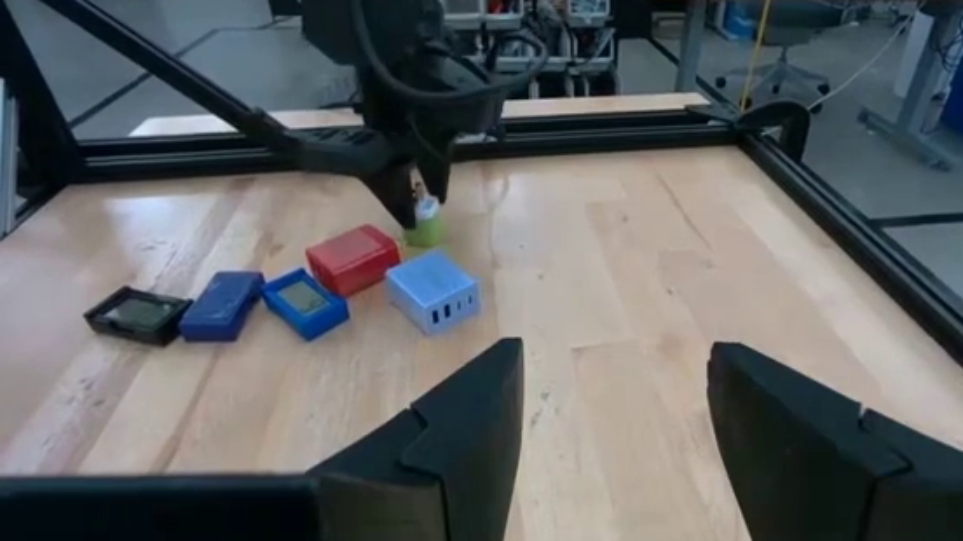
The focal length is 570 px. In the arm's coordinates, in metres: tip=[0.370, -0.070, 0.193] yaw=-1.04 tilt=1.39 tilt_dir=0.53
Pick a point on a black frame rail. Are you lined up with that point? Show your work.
Black frame rail: pixel (871, 243)
Going straight down, the gripper lands: below the picture
Offset right in the picture ≈ 0.248 m
Offset up in the picture ≈ 0.328 m
Picture right, in the arm's axes = (cos(yaw), sin(yaw)) = (cos(-1.04), sin(-1.04)) = (0.506, -0.862)
Picture up, in the arm's axes = (-sin(yaw), cos(yaw)) = (0.862, 0.506)
Move = offset right × picture right + offset up × picture up = 0.248 × (0.506, -0.862) + 0.328 × (0.862, 0.506) = (0.408, -0.048) m
Goal = tip + move = (0.370, -0.070) + (0.408, -0.048) = (0.778, -0.118) m
Distance to move = √(0.408² + (-0.048)²) = 0.411 m
Lined up (within 0.02 m)? 0.411 ≥ 0.02, so no
